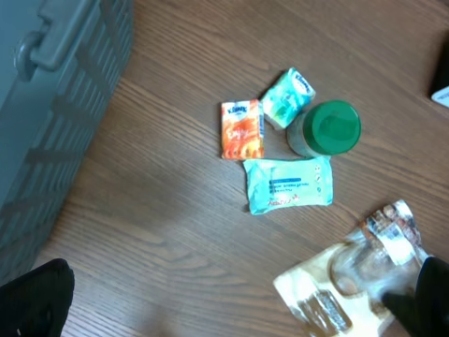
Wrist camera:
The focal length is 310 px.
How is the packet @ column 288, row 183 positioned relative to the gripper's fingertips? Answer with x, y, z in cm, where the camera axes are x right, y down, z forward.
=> (7.6, -1.4, 33.1)
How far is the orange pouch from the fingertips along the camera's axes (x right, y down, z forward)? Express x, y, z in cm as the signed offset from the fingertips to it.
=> (0.8, -10.8, 30.8)
